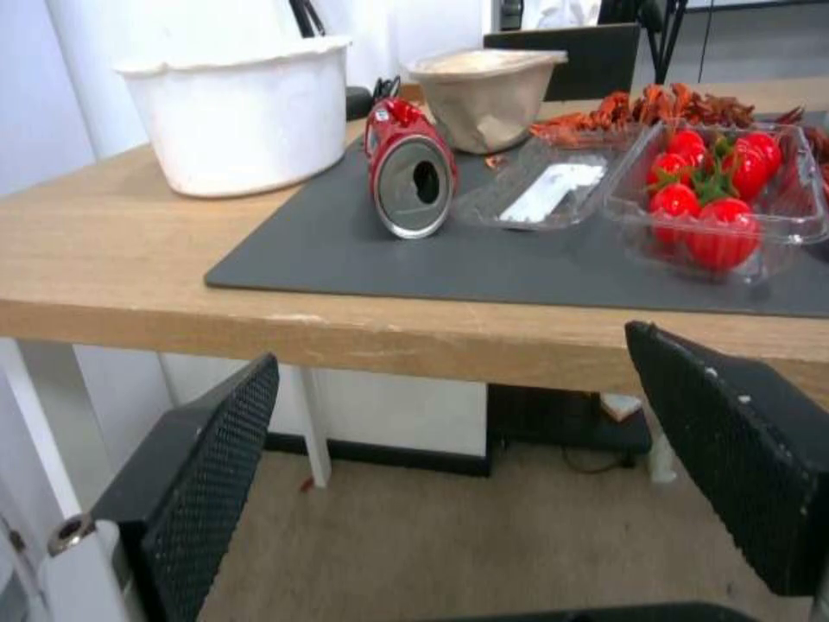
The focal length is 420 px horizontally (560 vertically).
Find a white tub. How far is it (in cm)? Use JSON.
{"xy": [242, 111], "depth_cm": 36.1}
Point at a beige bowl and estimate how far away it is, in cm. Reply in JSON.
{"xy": [488, 92], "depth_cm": 39.5}
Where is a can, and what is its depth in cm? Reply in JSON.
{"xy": [410, 172], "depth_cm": 27.9}
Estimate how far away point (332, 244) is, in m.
0.301
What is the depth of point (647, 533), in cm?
99.2
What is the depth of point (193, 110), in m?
0.357
